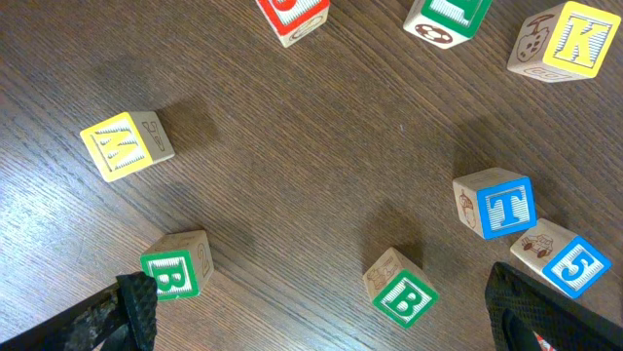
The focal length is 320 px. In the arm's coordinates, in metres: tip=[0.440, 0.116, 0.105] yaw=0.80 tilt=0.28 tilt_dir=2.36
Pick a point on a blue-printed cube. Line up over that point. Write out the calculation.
Blue-printed cube: at (494, 195)
Spot straight below the gripper: (309, 197)
Offset right in the image ≈ 0.102 m
Offset up in the image ≈ 0.010 m
Image right, in the arm's axes = (cos(yaw), sin(yaw)) = (cos(0.80), sin(0.80)) = (0.697, 0.717)
Image up, in the arm's axes = (-sin(yaw), cos(yaw)) = (-0.717, 0.697)
Move = offset right * image right + offset up * image up = 0.102 * (0.697, 0.717) + 0.010 * (-0.717, 0.697) = (0.064, 0.080) m
Target = tip + move = (0.440, 0.116) + (0.064, 0.080) = (0.504, 0.196) m
Distance to move = sqrt(0.064^2 + 0.080^2) = 0.102 m
Lined up before moving (within 0.02 m)? 0.102 >= 0.02, so no
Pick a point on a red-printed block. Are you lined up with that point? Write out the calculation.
Red-printed block: at (297, 16)
Spot straight below the gripper: (309, 197)
Offset right in the image ≈ -0.007 m
Offset up in the image ≈ 0.101 m
Image right, in the arm's axes = (cos(yaw), sin(yaw)) = (cos(0.80), sin(0.80)) = (0.697, 0.717)
Image up, in the arm's axes = (-sin(yaw), cos(yaw)) = (-0.717, 0.697)
Move = offset right * image right + offset up * image up = -0.007 * (0.697, 0.717) + 0.101 * (-0.717, 0.697) = (-0.077, 0.065) m
Target = tip + move = (0.440, 0.116) + (-0.077, 0.065) = (0.363, 0.181) m
Distance to move = sqrt((-0.077)^2 + 0.065^2) = 0.101 m
Lined up (within 0.02 m)? 0.101 >= 0.02, so no
